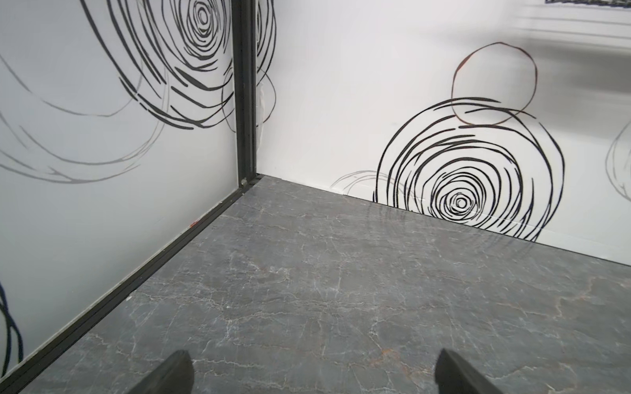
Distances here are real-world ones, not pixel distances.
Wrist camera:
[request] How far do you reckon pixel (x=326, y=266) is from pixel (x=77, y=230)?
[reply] 274 mm
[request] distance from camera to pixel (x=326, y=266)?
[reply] 336 mm
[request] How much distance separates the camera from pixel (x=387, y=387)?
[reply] 218 mm
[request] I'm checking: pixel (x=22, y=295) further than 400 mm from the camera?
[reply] no
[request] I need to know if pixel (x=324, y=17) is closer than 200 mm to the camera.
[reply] no
